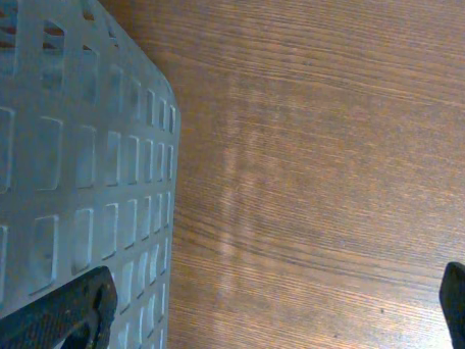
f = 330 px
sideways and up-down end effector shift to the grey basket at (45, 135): Left: 8.7 cm and up: 2.9 cm
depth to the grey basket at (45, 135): 12.3 cm
